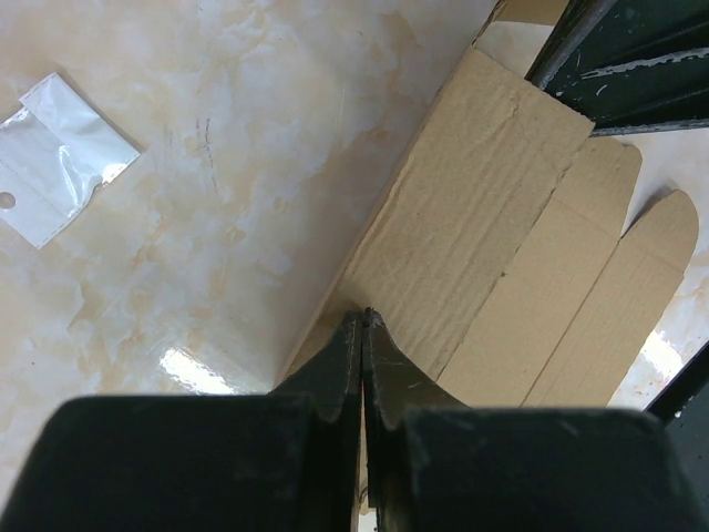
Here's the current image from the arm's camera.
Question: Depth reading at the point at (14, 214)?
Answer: 8.0in.

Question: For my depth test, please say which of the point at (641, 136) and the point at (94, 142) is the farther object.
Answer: The point at (641, 136).

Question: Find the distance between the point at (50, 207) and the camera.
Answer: 8.2in.

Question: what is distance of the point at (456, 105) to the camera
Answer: 5.6in.

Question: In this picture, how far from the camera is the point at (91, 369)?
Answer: 9.0in.

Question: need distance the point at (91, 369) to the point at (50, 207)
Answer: 3.4in.

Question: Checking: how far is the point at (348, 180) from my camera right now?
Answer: 9.1in.

